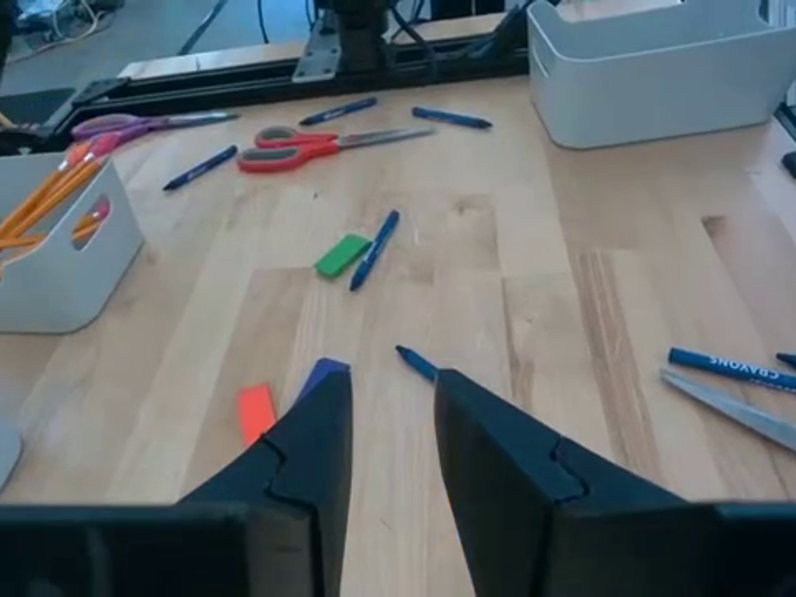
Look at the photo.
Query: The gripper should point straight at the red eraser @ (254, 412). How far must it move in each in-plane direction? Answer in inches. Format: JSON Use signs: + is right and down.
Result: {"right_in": -2.6, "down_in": 4.7}
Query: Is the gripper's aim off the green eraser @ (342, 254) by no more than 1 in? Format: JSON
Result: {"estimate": false}
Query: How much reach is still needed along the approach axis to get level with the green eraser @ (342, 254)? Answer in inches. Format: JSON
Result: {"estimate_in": 12.1}
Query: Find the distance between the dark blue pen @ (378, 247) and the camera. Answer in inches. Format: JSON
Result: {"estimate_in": 16.4}
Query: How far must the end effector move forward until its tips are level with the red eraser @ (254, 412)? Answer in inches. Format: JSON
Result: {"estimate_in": 7.5}
